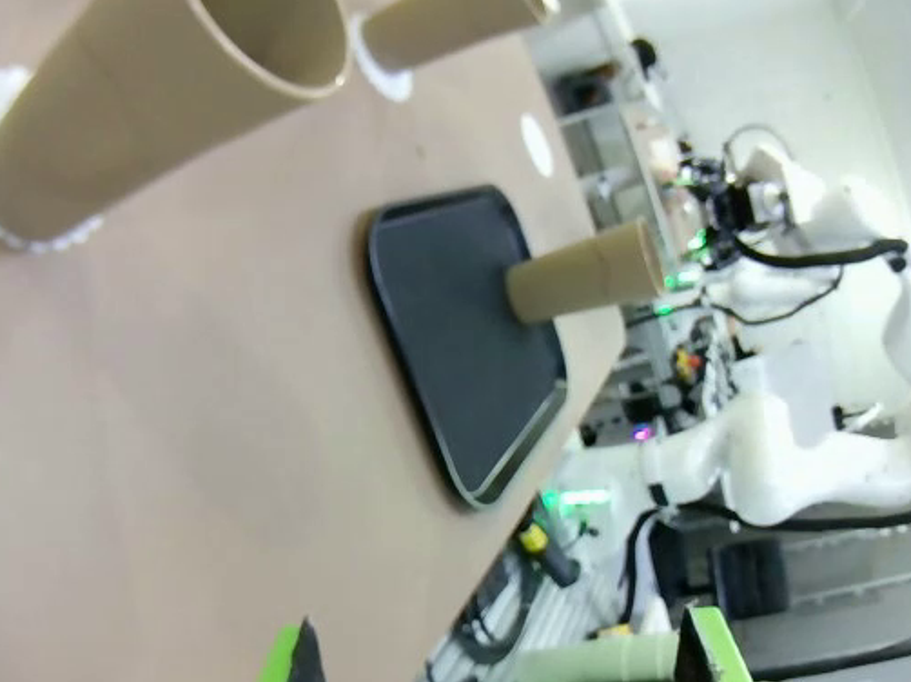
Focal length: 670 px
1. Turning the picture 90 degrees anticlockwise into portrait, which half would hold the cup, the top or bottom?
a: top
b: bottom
a
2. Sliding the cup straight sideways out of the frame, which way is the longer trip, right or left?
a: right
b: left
b
